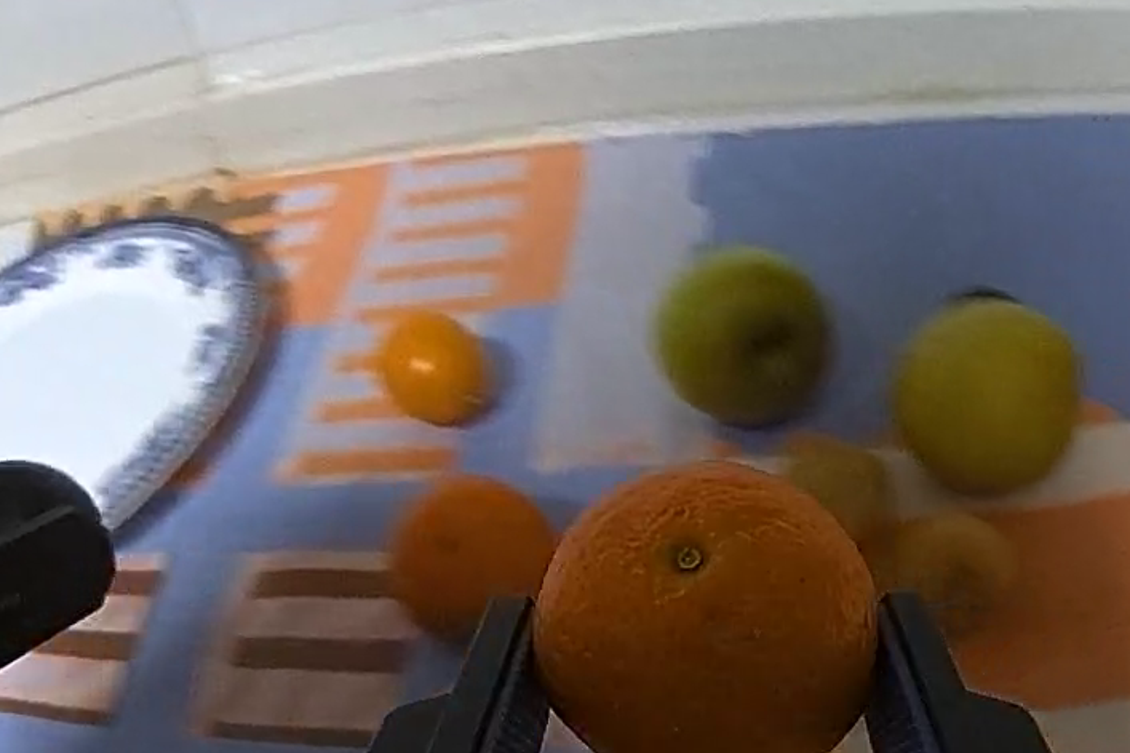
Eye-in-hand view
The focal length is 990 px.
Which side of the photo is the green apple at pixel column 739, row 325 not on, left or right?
left
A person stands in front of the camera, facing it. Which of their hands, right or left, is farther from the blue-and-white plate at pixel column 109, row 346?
left
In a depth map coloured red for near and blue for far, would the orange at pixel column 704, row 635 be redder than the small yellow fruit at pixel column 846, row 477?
yes
